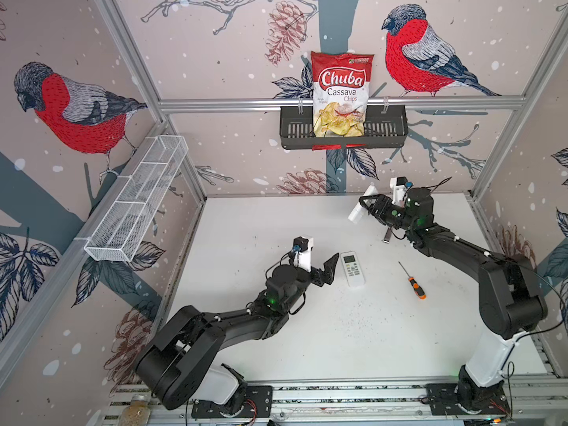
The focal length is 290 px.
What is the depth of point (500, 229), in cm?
111.4
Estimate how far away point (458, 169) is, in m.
1.195
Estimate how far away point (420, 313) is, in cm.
90.9
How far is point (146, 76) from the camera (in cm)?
86.8
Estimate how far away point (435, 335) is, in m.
0.859
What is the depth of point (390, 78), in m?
0.926
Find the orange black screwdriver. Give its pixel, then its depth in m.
(418, 291), 0.923 m
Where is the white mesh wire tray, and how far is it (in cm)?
(117, 238), 70.9 cm
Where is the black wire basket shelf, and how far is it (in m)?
(386, 127), 0.965 m
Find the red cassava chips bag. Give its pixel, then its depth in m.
(341, 82), 0.843 m
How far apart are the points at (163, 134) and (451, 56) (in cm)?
94.6
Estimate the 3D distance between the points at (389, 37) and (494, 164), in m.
0.650
